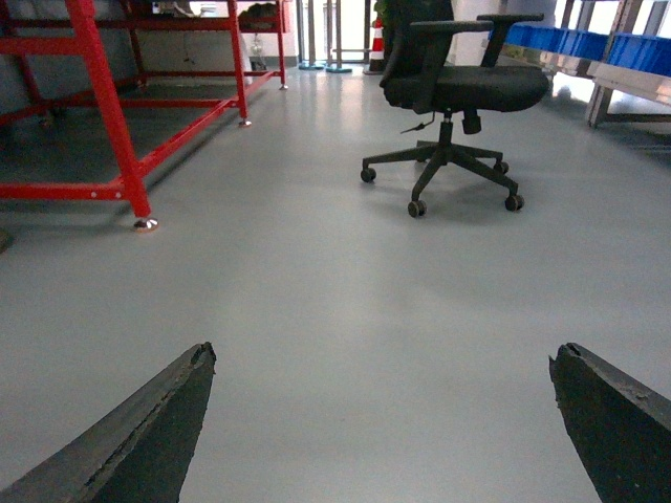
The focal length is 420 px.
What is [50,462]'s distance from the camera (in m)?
0.067

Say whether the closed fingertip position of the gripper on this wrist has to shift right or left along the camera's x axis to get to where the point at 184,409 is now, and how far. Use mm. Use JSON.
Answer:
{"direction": "left", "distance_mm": 42}

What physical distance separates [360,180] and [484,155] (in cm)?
54.8

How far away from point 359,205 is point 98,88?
0.890 metres

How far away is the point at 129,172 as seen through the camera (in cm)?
129.4

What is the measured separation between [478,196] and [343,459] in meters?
1.239

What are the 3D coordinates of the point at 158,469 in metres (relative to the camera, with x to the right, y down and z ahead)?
(-0.035, 0.040, 0.079)

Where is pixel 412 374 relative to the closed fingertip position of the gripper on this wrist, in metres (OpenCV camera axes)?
(0.136, 0.211, 0.757)

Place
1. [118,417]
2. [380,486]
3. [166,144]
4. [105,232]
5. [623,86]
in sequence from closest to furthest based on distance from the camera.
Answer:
[118,417] < [380,486] < [105,232] < [166,144] < [623,86]

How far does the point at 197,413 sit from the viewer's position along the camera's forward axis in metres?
0.093

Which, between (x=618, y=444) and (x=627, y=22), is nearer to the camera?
(x=618, y=444)

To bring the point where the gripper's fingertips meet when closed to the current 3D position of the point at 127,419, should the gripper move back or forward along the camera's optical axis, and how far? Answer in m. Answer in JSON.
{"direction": "back", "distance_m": 0.027}

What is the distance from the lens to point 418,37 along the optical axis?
1423 mm

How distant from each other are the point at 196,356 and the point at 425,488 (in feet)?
2.228

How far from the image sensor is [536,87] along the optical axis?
1382 millimetres

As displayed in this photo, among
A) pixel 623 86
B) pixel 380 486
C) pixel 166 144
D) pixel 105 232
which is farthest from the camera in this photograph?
pixel 623 86

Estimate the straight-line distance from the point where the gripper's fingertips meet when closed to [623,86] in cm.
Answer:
259.5

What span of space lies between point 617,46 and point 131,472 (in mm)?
2813

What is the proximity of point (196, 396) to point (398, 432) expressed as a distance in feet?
2.358

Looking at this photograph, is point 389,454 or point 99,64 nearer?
point 389,454

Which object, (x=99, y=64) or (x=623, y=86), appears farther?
(x=623, y=86)

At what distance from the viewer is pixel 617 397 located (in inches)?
3.04

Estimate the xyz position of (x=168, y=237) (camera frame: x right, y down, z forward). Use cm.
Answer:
(-56.3, -7.7, 135.6)

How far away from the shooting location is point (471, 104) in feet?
4.342

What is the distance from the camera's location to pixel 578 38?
8.254 feet

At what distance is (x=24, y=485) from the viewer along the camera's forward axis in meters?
0.062

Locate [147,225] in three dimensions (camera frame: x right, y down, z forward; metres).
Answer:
(-0.650, -0.118, 1.396)
